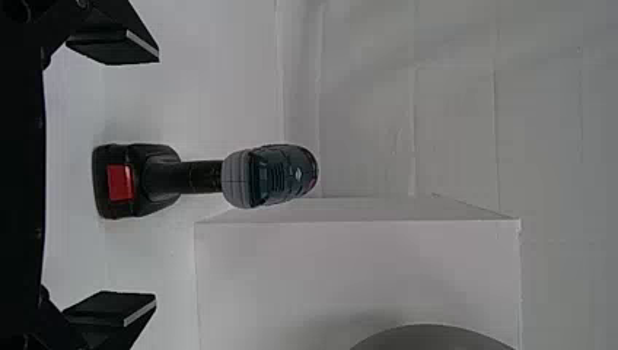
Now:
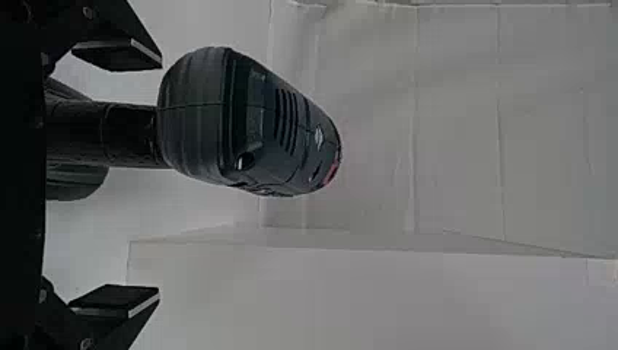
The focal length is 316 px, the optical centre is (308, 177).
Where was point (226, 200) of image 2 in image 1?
hidden
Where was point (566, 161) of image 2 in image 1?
[558, 119]
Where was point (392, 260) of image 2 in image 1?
[366, 227]
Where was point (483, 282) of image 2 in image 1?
[427, 239]
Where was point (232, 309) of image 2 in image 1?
[263, 262]
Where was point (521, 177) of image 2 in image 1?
[514, 136]
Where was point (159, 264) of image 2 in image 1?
[214, 236]
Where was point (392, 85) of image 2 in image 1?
[393, 57]
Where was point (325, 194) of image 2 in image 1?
[336, 162]
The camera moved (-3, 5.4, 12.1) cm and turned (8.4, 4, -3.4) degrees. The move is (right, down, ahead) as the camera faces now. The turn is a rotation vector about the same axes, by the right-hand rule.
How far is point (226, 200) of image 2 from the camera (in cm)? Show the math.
In image 1: hidden, so can't triangulate
Depth by eye ≈ 54.2 cm
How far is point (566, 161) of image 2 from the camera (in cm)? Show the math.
In image 1: (558, 119)
Lens distortion: small
Without the rotation = (558, 119) rotated by (-8.4, -4, 3.4) degrees = (523, 181)
Shift in x = 523 − 566 = -43 px
Pixels from centre = 523 − 308 = 215 px
Depth = (focal length × move right − pixels from centre × move ahead) ÷ shift = (316 × (-3) − 215 × 12.1) ÷ (-43) = (-948 − 2601.5) ÷ (-43) = -3549.5 ÷ (-43) = 82.5 cm
